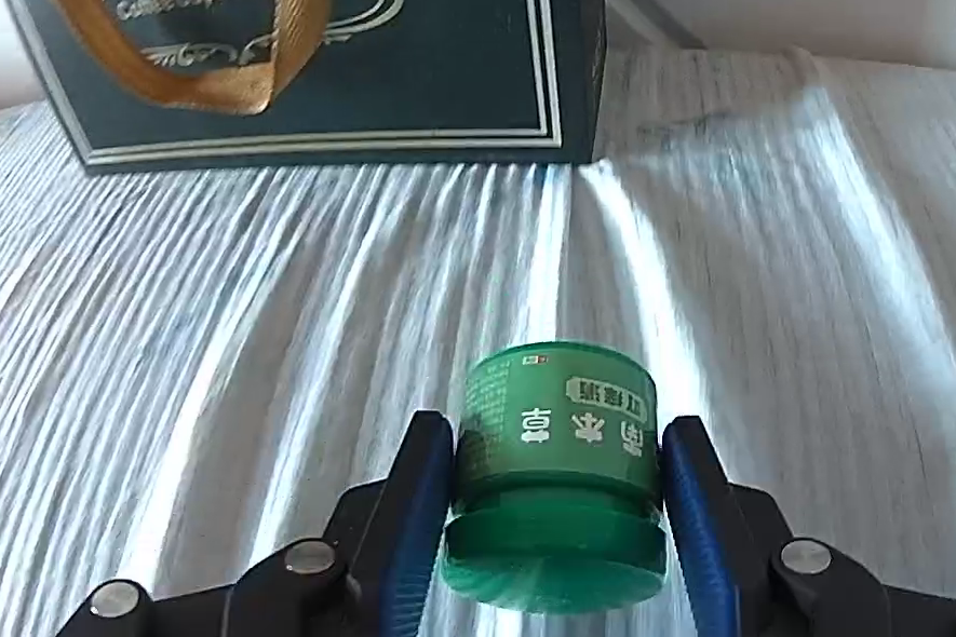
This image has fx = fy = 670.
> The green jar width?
about 0.036 metres
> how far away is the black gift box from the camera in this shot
about 0.231 metres
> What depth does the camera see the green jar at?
about 0.102 metres
